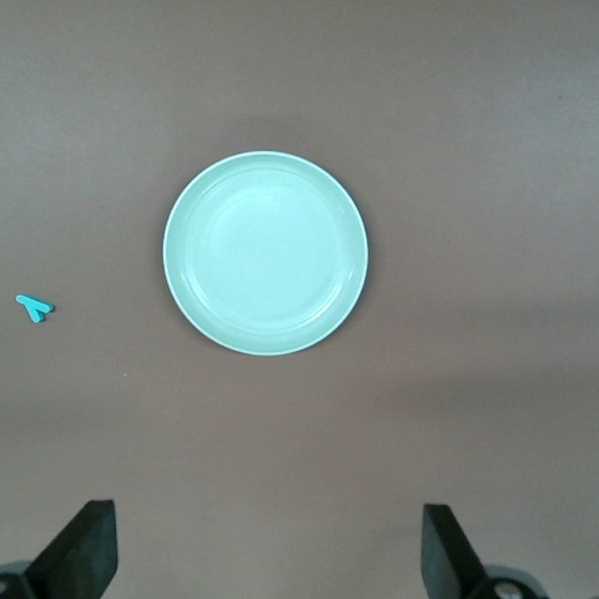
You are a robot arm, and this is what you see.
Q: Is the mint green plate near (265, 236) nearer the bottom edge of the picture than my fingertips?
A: No.
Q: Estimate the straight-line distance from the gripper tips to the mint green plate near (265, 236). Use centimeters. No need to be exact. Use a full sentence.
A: From the fingertips, the distance to the mint green plate near (265, 236) comes to 39 centimeters.
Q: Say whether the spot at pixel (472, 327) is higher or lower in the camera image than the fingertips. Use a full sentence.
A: The spot at pixel (472, 327) is higher in the camera image.
